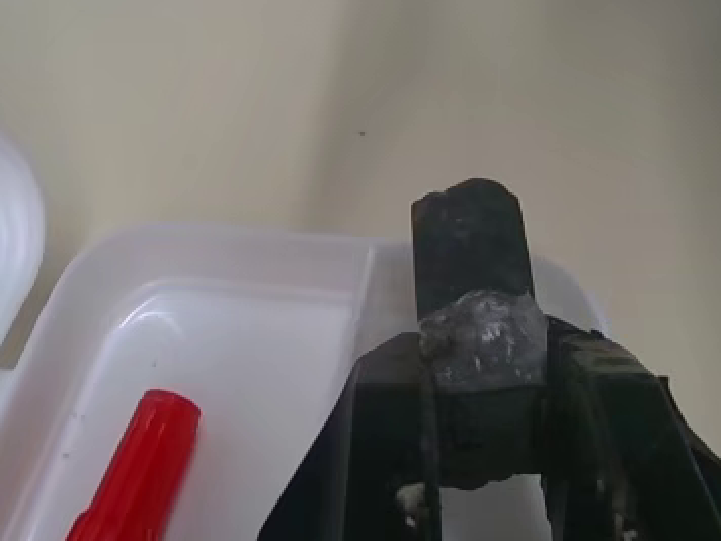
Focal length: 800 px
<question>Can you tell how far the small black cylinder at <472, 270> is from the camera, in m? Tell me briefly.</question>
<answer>Its depth is about 0.098 m.</answer>
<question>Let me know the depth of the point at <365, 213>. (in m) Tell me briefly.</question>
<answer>Looks like 0.157 m.</answer>
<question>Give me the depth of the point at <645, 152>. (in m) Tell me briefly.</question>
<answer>Close to 0.158 m.</answer>
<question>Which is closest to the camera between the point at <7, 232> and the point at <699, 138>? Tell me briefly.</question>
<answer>the point at <7, 232></answer>
